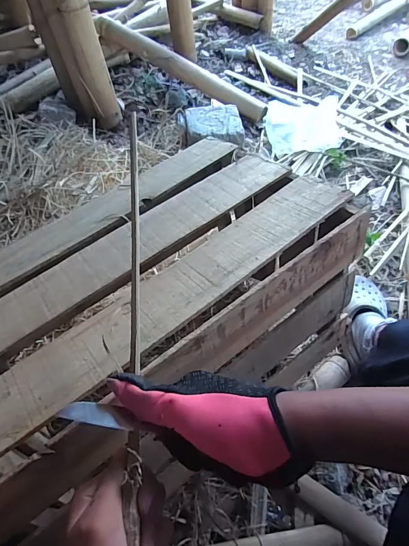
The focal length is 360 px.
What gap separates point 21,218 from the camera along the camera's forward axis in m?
0.973

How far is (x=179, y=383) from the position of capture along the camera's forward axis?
301 mm

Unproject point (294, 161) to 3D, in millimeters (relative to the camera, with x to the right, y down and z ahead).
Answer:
(302, -377, 1208)

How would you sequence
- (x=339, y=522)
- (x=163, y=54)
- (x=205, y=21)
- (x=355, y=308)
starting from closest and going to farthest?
1. (x=339, y=522)
2. (x=355, y=308)
3. (x=163, y=54)
4. (x=205, y=21)

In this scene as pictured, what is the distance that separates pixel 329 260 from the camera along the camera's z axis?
505mm

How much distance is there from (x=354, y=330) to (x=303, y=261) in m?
0.388

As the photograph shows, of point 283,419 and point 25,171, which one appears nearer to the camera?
point 283,419

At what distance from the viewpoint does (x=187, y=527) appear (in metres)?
0.582

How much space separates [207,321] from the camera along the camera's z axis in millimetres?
411

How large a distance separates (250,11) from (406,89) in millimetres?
805

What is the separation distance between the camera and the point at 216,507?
0.593m

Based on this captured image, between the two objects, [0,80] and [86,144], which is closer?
[86,144]

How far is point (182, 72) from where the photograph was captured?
134.6 centimetres

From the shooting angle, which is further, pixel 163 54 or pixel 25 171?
pixel 163 54

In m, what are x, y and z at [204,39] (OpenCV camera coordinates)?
(0.001, -1.088, 1.675)

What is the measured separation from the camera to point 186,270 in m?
0.468

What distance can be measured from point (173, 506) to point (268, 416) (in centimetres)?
44.4

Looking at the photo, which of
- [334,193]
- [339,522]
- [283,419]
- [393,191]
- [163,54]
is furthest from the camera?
[163,54]

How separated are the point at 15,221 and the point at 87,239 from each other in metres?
0.539

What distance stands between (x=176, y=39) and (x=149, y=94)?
30.8 centimetres

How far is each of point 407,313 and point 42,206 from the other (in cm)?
98.1

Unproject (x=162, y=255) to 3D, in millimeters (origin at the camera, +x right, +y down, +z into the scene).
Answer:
(-59, -24, 499)

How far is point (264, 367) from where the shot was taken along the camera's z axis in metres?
0.564
